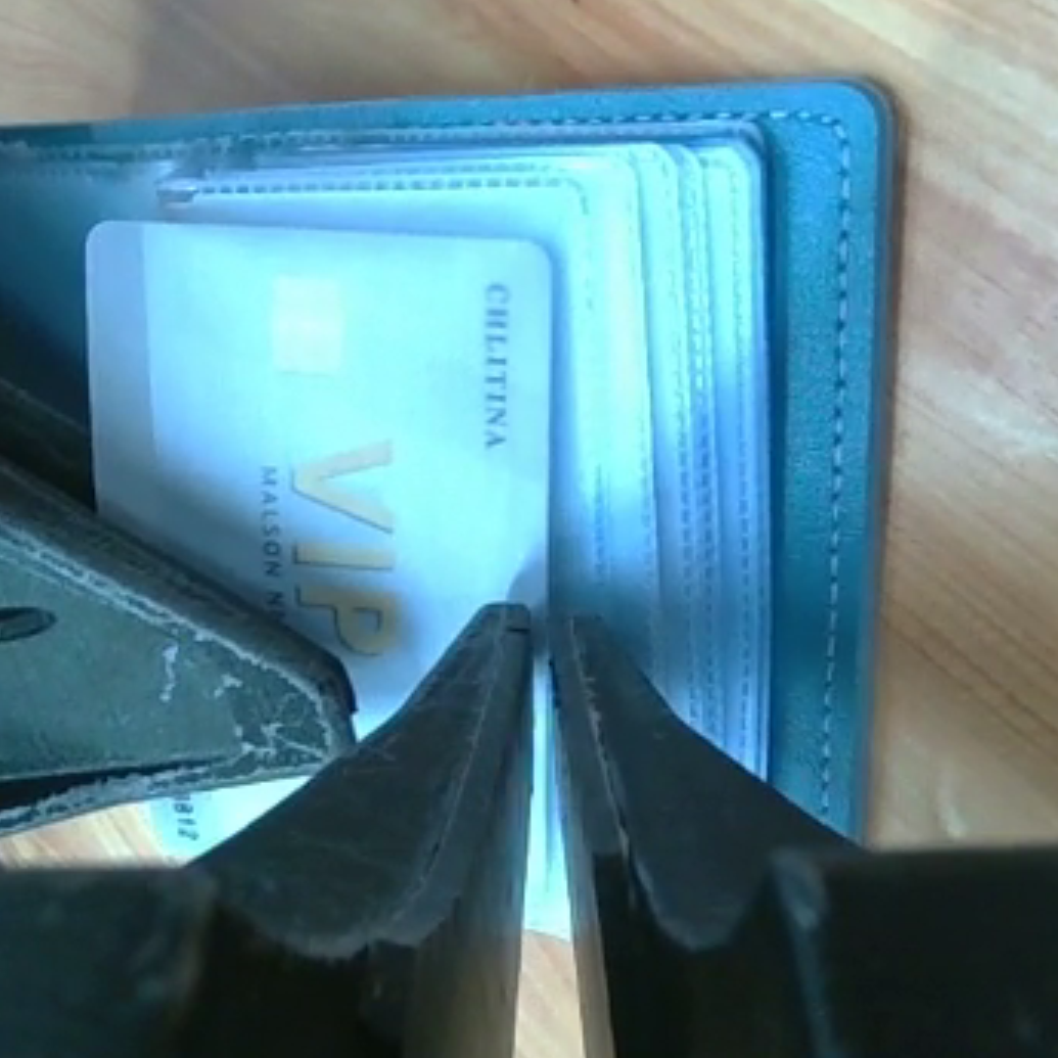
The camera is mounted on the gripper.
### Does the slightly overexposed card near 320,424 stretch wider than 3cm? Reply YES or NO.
YES.

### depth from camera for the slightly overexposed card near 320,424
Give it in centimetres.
14.6cm.

